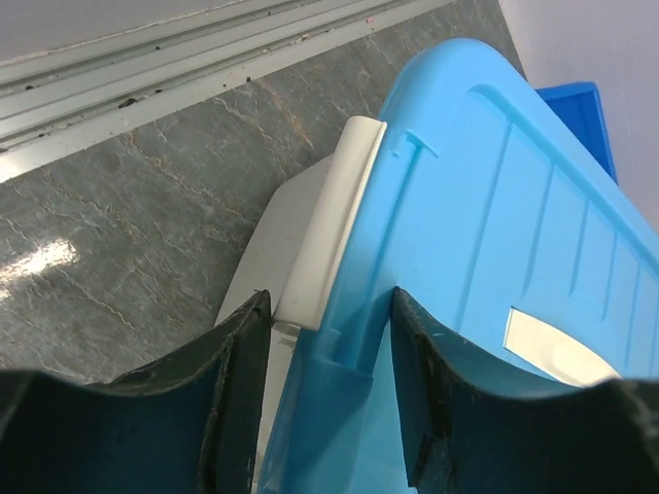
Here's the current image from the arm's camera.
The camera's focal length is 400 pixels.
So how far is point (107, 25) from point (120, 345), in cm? about 22.6 cm
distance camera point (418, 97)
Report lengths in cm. about 16.8 cm
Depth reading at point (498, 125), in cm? about 20.3 cm
